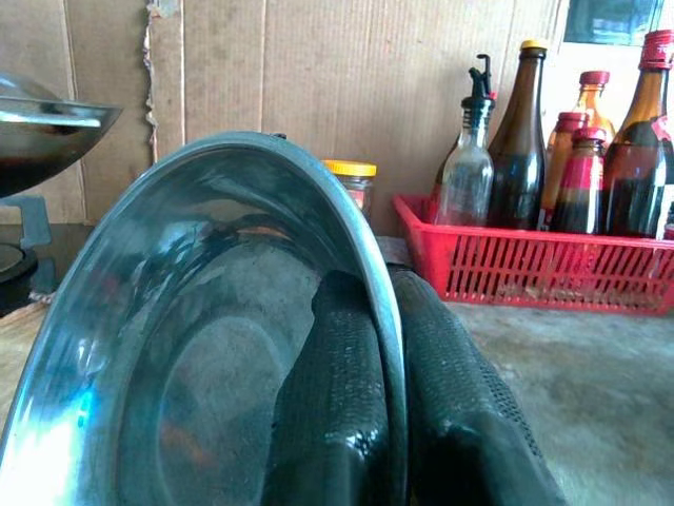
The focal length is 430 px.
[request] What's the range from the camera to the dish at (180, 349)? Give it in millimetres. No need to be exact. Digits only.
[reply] 164
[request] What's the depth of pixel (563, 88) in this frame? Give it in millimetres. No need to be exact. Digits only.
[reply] 603
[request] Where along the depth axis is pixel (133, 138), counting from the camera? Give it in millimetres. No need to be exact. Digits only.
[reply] 647
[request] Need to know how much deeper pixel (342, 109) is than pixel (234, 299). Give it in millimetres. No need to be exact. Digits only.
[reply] 464
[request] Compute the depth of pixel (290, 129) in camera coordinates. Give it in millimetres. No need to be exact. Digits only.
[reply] 631
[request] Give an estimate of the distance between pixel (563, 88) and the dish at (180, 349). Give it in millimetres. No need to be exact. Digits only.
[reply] 638
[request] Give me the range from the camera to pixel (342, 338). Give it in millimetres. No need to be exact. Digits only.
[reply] 66
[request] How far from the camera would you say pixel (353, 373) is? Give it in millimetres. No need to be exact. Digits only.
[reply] 60
